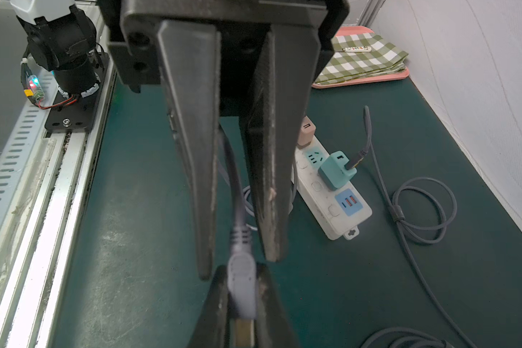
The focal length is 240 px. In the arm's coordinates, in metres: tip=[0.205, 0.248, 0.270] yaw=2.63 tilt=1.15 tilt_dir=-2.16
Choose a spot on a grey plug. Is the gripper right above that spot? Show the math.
Grey plug: pixel (241, 287)
Spot straight below the gripper: (239, 280)
Error right in the image ≈ -0.002 m
Error up in the image ≈ -0.005 m
Image right, in the arm's axes = (cos(yaw), sin(yaw)) = (cos(2.63), sin(2.63)) = (-0.872, 0.490)
Image up, in the arm's axes = (-sin(yaw), cos(yaw)) = (-0.490, -0.872)
Move = error right × image right + error up × image up = -0.002 × (-0.872, 0.490) + (-0.005) × (-0.490, -0.872) = (0.004, 0.003) m
Target = tip + move = (0.205, 0.248) + (0.004, 0.003) = (0.209, 0.251) m
Distance to move = √(0.004² + 0.003²) = 0.005 m
Lined up (within 0.02 m)? 0.005 < 0.02, so yes
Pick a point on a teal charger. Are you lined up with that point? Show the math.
Teal charger: pixel (337, 170)
Spot straight below the gripper: (239, 280)
Error right in the image ≈ 0.186 m
Error up in the image ≈ 0.187 m
Image right, in the arm's axes = (cos(yaw), sin(yaw)) = (cos(2.63), sin(2.63)) = (-0.872, 0.490)
Image up, in the arm's axes = (-sin(yaw), cos(yaw)) = (-0.490, -0.872)
Move = error right × image right + error up × image up = 0.186 × (-0.872, 0.490) + 0.187 × (-0.490, -0.872) = (-0.254, -0.072) m
Target = tip + move = (0.205, 0.248) + (-0.254, -0.072) = (-0.049, 0.176) m
Distance to move = √((-0.254)² + (-0.072)²) = 0.264 m
Lined up (within 0.02 m)? 0.264 ≥ 0.02, so no
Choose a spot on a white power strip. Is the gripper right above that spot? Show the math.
White power strip: pixel (328, 193)
Spot straight below the gripper: (239, 280)
Error right in the image ≈ 0.185 m
Error up in the image ≈ 0.168 m
Image right, in the arm's axes = (cos(yaw), sin(yaw)) = (cos(2.63), sin(2.63)) = (-0.872, 0.490)
Image up, in the arm's axes = (-sin(yaw), cos(yaw)) = (-0.490, -0.872)
Move = error right × image right + error up × image up = 0.185 × (-0.872, 0.490) + 0.168 × (-0.490, -0.872) = (-0.244, -0.056) m
Target = tip + move = (0.205, 0.248) + (-0.244, -0.056) = (-0.039, 0.192) m
Distance to move = √((-0.244)² + (-0.056)²) = 0.250 m
Lined up (within 0.02 m)? 0.250 ≥ 0.02, so no
